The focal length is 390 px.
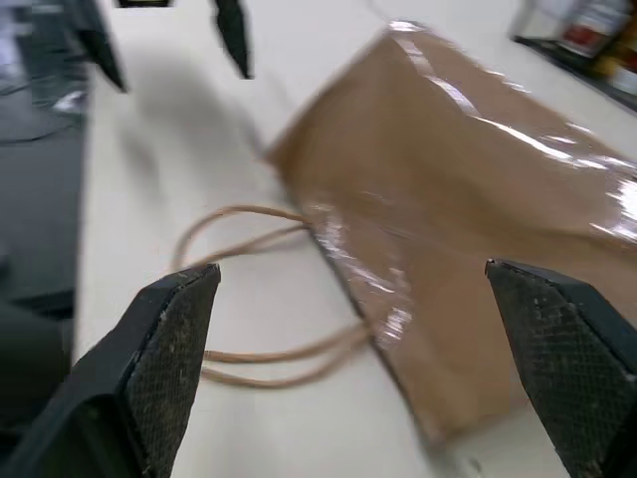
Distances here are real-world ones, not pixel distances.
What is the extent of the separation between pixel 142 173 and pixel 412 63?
173mm

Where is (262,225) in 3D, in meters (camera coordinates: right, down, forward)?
(-0.030, -0.008, 0.229)

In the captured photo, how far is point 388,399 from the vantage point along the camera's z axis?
16.7cm

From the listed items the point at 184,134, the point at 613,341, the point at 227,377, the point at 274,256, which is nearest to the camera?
the point at 613,341

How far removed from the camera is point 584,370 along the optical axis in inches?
2.60

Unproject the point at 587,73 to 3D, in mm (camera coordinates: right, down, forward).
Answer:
(379, -230, 539)

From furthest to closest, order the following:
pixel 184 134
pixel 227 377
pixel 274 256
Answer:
pixel 184 134 > pixel 274 256 > pixel 227 377

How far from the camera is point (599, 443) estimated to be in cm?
6.3

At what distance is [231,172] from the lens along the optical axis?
0.847 ft

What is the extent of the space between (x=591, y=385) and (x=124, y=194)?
0.237m

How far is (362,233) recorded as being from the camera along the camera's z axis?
0.712 feet

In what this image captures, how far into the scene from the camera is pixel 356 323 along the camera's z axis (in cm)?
19.2

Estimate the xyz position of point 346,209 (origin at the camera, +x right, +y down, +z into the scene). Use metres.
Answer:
(0.019, -0.017, 0.226)

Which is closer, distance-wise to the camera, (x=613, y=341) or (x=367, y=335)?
(x=613, y=341)

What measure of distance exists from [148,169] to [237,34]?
100 mm

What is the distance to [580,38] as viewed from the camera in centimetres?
52.6

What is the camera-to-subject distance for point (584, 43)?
527 mm

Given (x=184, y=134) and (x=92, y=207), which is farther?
(x=184, y=134)

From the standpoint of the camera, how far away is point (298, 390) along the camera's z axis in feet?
0.544

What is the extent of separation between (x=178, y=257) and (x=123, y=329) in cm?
14.6

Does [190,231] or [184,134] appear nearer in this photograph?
[190,231]

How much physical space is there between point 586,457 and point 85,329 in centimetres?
18.4

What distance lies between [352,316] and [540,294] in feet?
0.397
